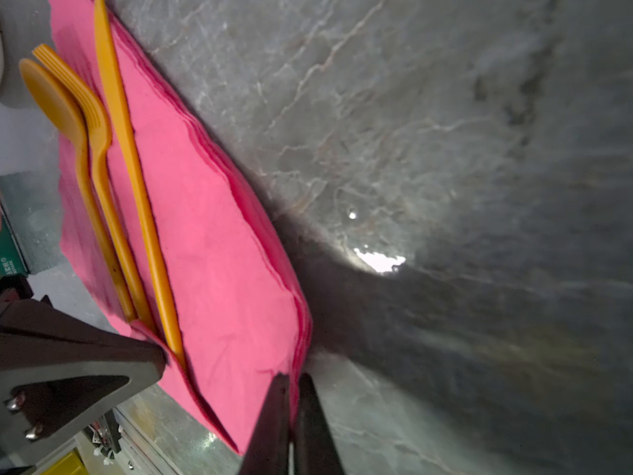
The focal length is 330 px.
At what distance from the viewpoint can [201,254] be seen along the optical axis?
0.13 metres

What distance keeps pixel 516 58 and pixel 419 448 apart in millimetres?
96

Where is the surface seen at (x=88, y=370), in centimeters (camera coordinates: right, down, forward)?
(-11.2, 6.0, 15.8)

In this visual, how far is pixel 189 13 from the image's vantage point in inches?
3.74

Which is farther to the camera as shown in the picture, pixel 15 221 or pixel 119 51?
pixel 15 221

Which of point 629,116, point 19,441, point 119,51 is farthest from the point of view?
point 19,441

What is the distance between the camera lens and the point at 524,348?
75 mm

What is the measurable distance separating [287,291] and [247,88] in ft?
0.19

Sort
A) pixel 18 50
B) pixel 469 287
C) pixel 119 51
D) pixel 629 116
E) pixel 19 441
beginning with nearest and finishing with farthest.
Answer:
pixel 629 116 < pixel 469 287 < pixel 119 51 < pixel 19 441 < pixel 18 50

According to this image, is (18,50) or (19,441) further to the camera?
(18,50)

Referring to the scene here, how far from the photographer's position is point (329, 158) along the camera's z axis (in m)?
0.09

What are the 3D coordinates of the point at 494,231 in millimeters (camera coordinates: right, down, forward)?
(35, -1, 69)

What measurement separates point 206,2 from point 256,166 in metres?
0.05

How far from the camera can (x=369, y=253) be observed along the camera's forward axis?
0.290 feet

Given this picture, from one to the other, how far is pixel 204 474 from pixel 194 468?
0.02 meters

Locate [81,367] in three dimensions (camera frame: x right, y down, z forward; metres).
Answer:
(-0.114, 0.059, 0.156)

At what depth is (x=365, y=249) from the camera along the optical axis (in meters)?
0.09

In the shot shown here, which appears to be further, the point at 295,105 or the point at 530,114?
the point at 295,105

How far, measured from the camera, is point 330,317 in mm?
105

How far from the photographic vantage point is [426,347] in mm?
89

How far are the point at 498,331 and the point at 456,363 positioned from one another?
1.4 centimetres

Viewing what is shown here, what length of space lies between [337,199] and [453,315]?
0.04 metres

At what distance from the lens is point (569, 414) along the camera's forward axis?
0.07m
